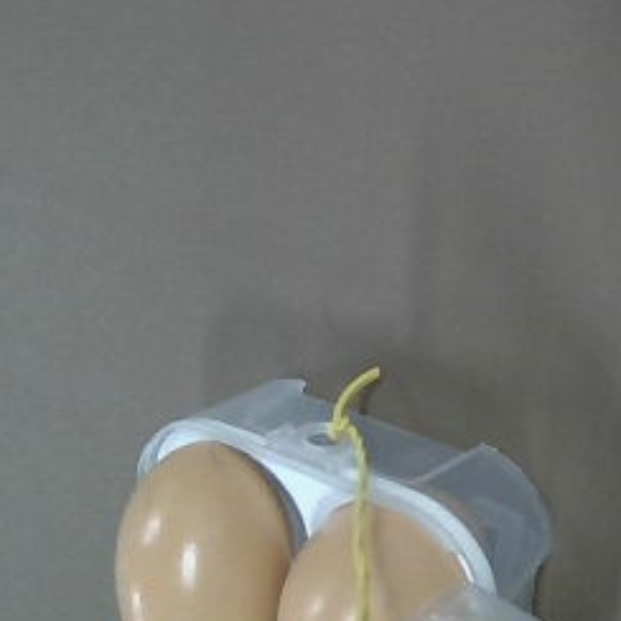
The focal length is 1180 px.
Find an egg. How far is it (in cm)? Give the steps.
Position in the image: (202, 563)
Edge pixels: (118, 550), (283, 581)
Size in the image = √((283 − 118)² + (581 − 550)²) = 168 px
True size ≈ 4.0 cm
Distance = focal length × true size ÷ size in the image = 1180 × 4.0 ÷ 168 = 28.1 cm
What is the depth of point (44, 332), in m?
0.369
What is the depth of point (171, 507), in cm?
27.7
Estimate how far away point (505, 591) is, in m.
0.262
